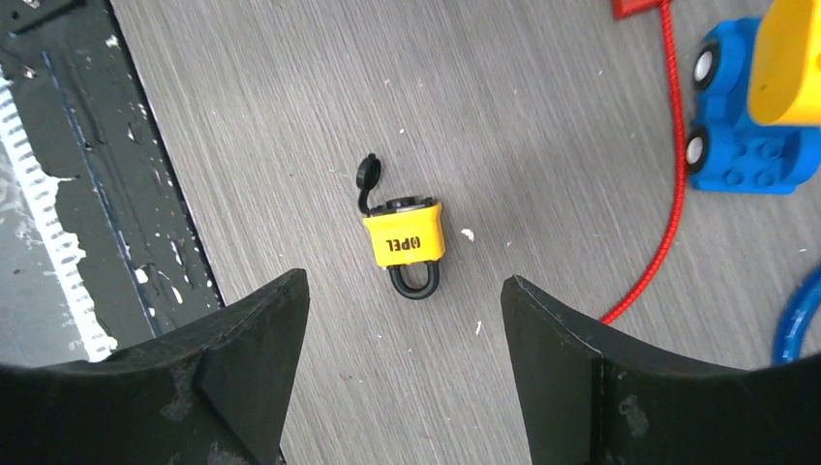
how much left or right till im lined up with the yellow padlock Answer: Left 0.003m.
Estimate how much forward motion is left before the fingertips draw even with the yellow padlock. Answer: 0.089m.
